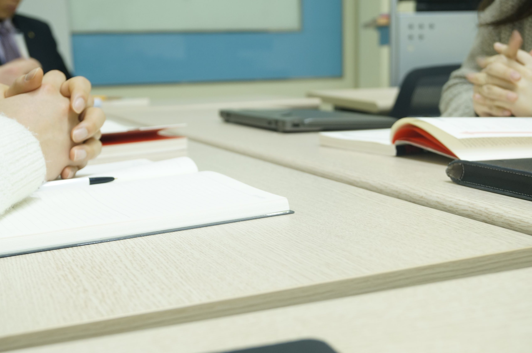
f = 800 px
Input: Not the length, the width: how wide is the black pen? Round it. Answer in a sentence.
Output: The real-world width of the black pen is close to 1 cm.
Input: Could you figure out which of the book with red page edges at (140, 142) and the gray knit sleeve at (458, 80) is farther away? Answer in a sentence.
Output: From the camera's viewpoint, the farther of the book with red page edges at (140, 142) and the gray knit sleeve at (458, 80) is the gray knit sleeve.
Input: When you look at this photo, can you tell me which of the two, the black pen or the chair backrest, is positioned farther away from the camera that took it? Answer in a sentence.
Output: Looking at the black pen and the chair backrest, the one further back is the chair backrest.
